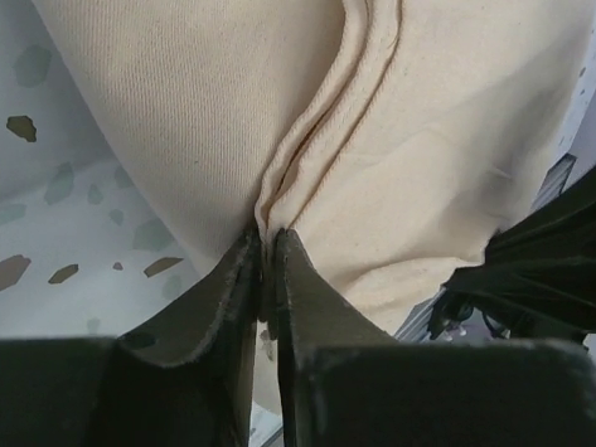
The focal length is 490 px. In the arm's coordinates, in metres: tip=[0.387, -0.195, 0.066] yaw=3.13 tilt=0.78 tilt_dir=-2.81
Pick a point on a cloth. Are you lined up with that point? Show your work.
Cloth: at (326, 42)
Where the gripper would land if lowered straight down: (254, 221)
Error right in the picture ≈ 0.043 m
Error up in the picture ≈ 0.042 m
Picture right, in the arm's axes = (cos(yaw), sin(yaw)) = (cos(3.13), sin(3.13)) = (-1.000, 0.012)
Picture up, in the arm's axes = (-sin(yaw), cos(yaw)) = (-0.012, -1.000)
Move = error right * picture right + error up * picture up = 0.043 * (-1.000, 0.012) + 0.042 * (-0.012, -1.000) = (-0.044, -0.041) m
New position = tip + move = (0.387, -0.195) + (-0.044, -0.041) = (0.343, -0.236) m
Length of the move = sqrt((-0.044)^2 + (-0.041)^2) = 0.060 m
Lined up (within 0.02 m)? 0.060 >= 0.02, so no
